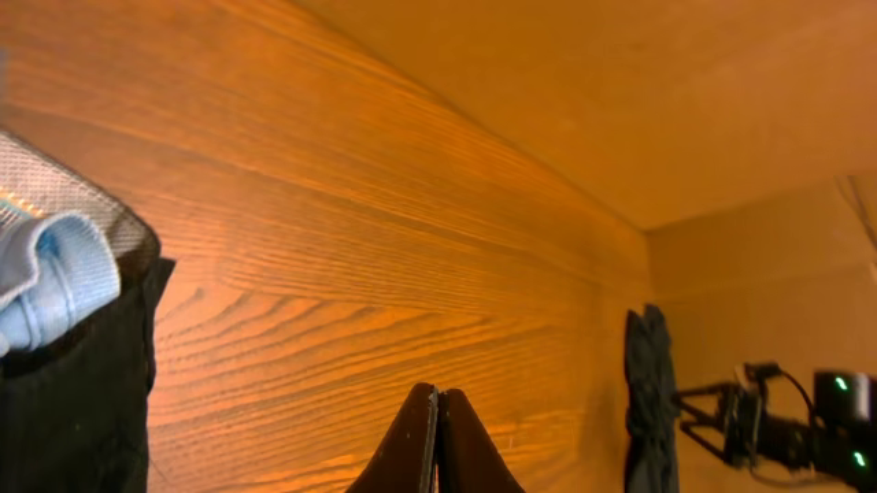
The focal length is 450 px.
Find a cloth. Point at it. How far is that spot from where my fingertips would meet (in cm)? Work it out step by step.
Where the fingertips would meet: pixel (435, 405), depth ≈ 9.5 cm
Cloth: pixel (59, 273), depth ≈ 12.8 cm
Ahead = object depth − fingertip depth = 12.8 − 9.5 = 3.3 cm
Right of the fingertips ≈ -10.9 cm
Down from the fingertips ≈ -2.6 cm
Total distance = √(ahead² + right² + down²) = √(3.3² + (-10.9)² + (-2.6)²) = 11.7 cm
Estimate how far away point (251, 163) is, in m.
0.33
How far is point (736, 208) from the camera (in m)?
1.04
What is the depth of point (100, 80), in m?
0.26
